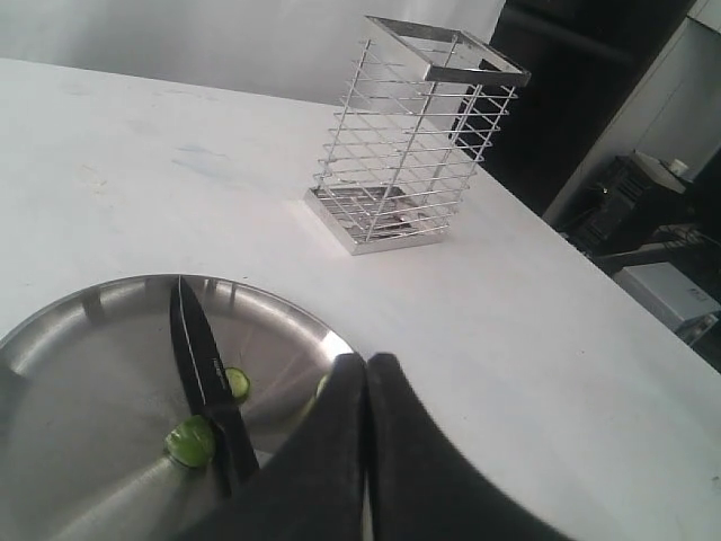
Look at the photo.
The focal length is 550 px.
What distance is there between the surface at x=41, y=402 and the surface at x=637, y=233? About 2.68 metres
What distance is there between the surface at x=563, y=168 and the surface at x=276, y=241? About 2.08 metres
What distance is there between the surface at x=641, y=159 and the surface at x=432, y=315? About 2.35 metres
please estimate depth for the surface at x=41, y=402 About 0.31 metres
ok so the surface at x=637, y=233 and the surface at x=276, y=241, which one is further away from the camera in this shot The surface at x=637, y=233
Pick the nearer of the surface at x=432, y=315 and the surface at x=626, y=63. The surface at x=432, y=315
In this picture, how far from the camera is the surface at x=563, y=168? About 2.36 metres
